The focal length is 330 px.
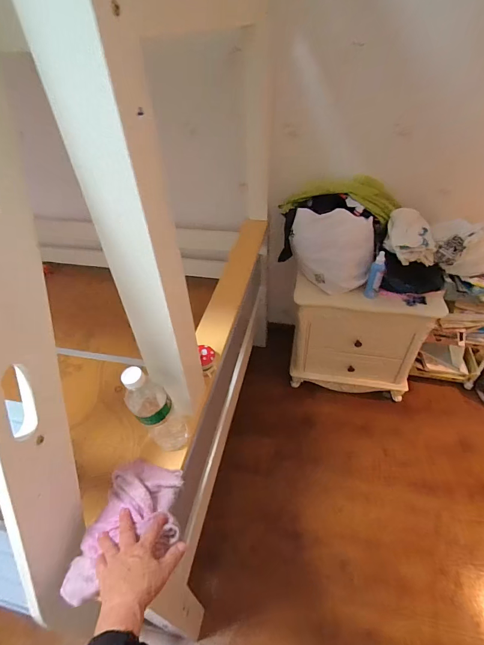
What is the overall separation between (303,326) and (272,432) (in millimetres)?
502

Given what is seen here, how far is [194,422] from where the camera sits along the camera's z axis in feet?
2.27

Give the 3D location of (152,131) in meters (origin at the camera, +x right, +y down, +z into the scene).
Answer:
(-0.328, -0.698, 1.220)

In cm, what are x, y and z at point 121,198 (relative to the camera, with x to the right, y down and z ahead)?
(-14.0, -14.5, 38.9)

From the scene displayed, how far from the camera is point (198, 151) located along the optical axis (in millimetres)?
1275

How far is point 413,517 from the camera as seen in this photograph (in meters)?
1.21

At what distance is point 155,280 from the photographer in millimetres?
463

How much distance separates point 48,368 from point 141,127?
107.0 cm

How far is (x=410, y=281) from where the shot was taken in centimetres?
119.3

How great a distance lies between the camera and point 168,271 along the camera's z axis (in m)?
1.56

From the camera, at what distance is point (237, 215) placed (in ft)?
4.56

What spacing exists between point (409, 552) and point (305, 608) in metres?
0.40

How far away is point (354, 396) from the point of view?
1.55m

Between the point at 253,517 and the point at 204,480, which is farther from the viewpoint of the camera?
the point at 253,517

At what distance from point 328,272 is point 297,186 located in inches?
18.26

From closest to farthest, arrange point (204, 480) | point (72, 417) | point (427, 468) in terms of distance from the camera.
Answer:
point (204, 480) → point (72, 417) → point (427, 468)

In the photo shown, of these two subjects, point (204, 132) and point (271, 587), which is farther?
point (204, 132)

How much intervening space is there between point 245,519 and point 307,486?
0.862 ft

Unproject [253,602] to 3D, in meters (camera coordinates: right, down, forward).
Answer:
(0.035, 0.879, 1.046)

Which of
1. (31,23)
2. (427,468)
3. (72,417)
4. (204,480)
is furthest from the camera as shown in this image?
(427,468)

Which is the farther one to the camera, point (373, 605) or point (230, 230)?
point (230, 230)

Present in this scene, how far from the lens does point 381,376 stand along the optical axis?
145.5 cm

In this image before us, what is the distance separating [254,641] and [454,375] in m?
1.28
